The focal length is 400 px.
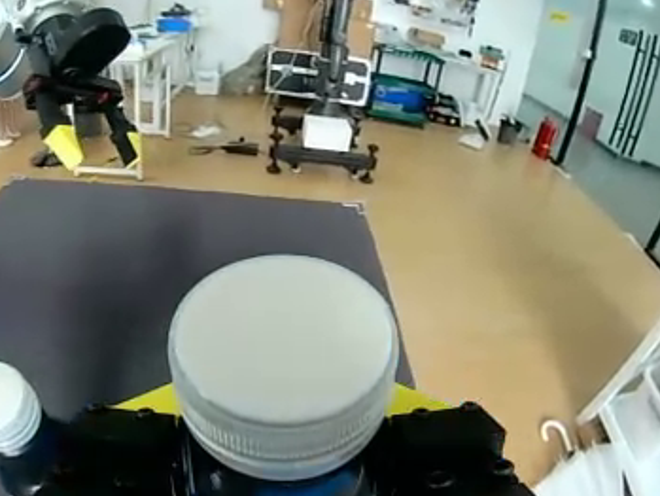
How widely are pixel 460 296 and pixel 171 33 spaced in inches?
102.60

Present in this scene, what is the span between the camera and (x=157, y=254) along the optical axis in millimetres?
510

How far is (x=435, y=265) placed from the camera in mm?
1966

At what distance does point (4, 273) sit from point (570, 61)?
463.1 centimetres

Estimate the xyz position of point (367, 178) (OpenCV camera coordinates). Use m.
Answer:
(0.249, -0.449, 2.581)

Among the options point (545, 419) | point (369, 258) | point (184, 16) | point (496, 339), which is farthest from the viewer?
point (184, 16)

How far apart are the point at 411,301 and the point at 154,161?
1.79m

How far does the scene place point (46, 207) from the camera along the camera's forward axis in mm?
537

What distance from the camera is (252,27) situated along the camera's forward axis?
11.794 feet

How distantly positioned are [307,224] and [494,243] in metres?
1.88

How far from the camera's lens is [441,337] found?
1571 millimetres

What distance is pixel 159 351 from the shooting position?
388mm

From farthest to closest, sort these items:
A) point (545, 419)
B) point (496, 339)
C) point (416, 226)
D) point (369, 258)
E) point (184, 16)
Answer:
point (184, 16) → point (416, 226) → point (496, 339) → point (545, 419) → point (369, 258)

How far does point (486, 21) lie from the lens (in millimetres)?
3742

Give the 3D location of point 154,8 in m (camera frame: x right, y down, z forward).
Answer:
(-1.787, -2.488, 3.317)

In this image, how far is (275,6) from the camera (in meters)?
3.41

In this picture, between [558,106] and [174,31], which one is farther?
[558,106]

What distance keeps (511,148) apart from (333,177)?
2307mm

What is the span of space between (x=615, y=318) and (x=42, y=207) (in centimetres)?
248.6

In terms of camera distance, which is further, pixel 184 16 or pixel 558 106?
pixel 558 106

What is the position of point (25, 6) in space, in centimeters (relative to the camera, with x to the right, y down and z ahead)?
(-32.9, -26.5, 28.2)

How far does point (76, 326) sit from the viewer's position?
382mm

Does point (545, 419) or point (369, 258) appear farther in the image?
point (545, 419)
